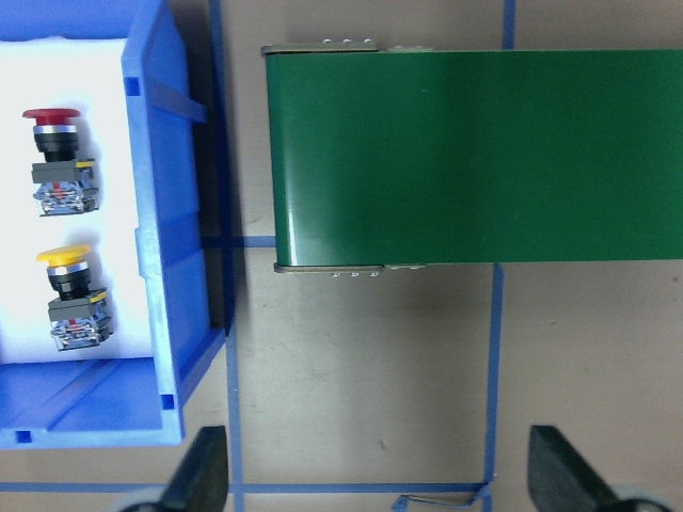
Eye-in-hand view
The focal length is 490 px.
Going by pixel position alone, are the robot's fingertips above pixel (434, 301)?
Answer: No.
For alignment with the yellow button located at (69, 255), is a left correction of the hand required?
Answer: Yes.
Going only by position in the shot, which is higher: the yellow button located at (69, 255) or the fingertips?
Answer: The yellow button located at (69, 255).
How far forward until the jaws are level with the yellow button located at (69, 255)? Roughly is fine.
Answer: 0.22 metres.
